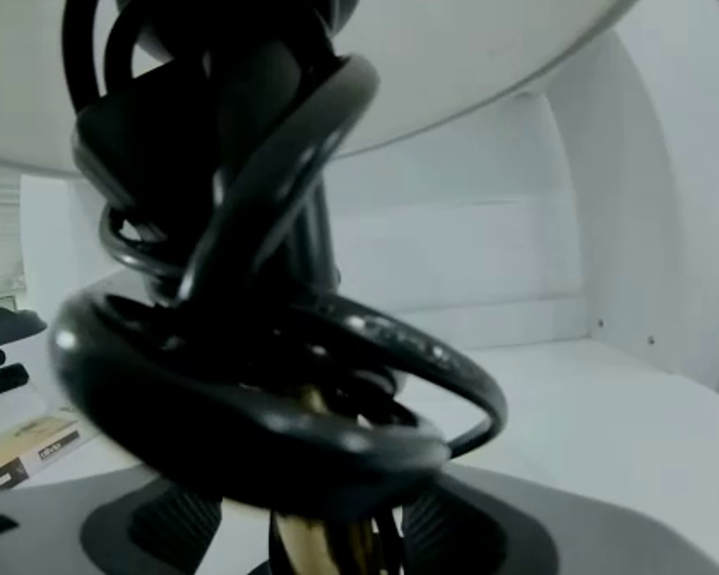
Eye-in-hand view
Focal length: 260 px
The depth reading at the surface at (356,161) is 51.4 centimetres.
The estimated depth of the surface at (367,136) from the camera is 51.0 centimetres.
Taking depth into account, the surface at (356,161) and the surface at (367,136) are 5.9 centimetres apart.
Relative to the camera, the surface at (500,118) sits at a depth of 48.5 centimetres.
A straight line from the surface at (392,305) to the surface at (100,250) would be 65.2 centimetres long.
